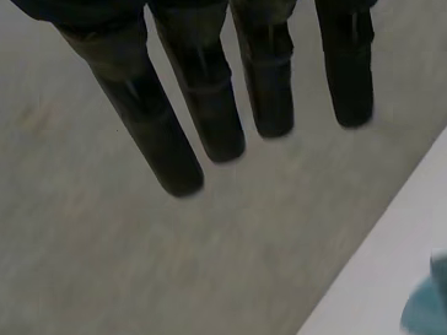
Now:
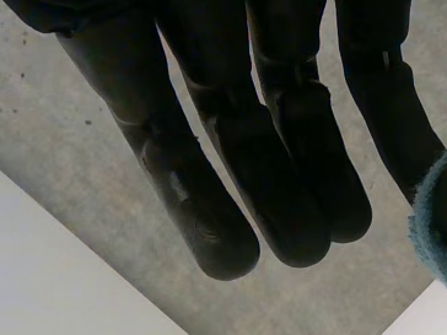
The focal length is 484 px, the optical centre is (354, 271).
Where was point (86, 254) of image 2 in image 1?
out of view
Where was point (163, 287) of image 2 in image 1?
out of view
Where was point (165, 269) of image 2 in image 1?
out of view
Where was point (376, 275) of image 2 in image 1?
out of view
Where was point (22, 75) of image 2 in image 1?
out of view
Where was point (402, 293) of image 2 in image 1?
out of view
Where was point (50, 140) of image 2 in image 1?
out of view
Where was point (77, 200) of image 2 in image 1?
out of view
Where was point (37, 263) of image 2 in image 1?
out of view
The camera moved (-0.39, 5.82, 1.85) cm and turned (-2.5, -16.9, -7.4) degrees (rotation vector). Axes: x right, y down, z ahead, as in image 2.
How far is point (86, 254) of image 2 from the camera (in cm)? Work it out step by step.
Same point in image 1: out of view, so can't triangulate
Depth by eye ≈ 60.7 cm
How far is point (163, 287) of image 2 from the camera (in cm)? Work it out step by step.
Same point in image 1: out of view, so can't triangulate
Depth by eye ≈ 64.9 cm
